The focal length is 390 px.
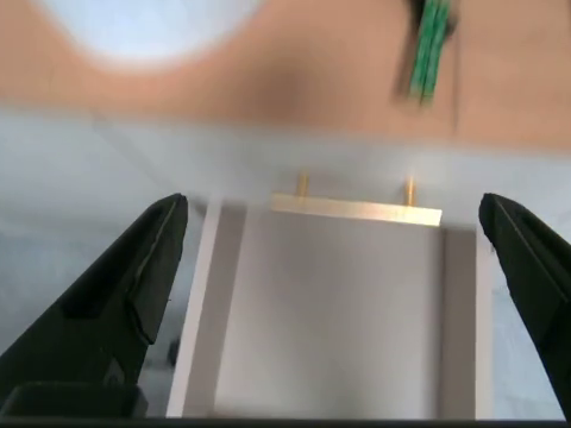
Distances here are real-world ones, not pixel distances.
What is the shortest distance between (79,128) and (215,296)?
0.978 ft

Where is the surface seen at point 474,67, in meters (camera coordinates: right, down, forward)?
(0.109, -0.085, 0.219)

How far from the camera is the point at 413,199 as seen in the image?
1.137 feet

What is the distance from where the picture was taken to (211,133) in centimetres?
27.4

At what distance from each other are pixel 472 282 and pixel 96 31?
1.476ft

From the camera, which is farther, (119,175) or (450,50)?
(119,175)

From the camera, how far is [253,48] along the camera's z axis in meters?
0.238

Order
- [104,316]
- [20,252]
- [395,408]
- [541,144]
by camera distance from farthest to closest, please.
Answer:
[20,252], [395,408], [541,144], [104,316]

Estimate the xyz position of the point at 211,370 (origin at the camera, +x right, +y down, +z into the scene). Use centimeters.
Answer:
(-10.1, 21.3, 53.7)

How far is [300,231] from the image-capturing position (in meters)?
0.622

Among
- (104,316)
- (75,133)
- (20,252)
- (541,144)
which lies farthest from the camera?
(20,252)

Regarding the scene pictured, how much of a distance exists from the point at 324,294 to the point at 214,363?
0.611 feet

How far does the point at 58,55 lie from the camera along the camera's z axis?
25.1 centimetres

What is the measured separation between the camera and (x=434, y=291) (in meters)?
0.581

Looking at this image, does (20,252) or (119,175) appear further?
(20,252)

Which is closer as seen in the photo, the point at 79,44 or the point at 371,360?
the point at 79,44

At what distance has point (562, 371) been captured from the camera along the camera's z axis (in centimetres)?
8.6

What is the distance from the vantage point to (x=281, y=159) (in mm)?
304

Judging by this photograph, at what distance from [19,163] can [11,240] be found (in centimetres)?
84.9

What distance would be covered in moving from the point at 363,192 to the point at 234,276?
0.311m

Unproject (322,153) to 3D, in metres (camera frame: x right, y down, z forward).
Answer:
(0.027, -0.044, 0.283)

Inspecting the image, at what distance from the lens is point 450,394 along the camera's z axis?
499 mm

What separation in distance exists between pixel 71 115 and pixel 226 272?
34.4cm
